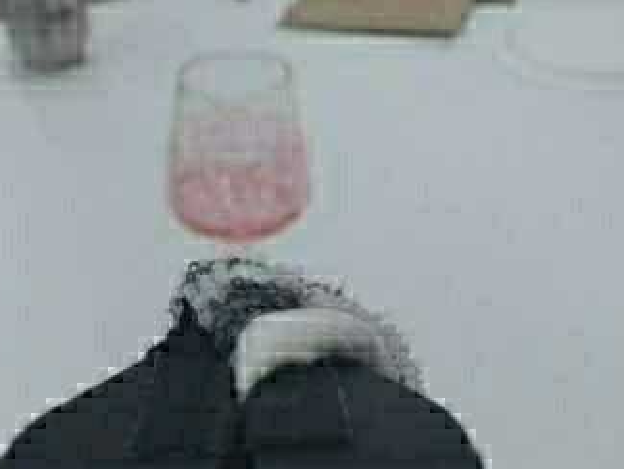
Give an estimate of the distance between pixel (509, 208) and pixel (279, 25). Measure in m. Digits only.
0.41
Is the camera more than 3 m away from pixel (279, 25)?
No
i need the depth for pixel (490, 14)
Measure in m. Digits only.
1.24
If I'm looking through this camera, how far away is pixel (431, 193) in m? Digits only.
0.94
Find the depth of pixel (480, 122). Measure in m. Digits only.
1.04
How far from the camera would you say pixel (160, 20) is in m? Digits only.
1.26
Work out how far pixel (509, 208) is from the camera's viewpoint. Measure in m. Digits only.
0.91
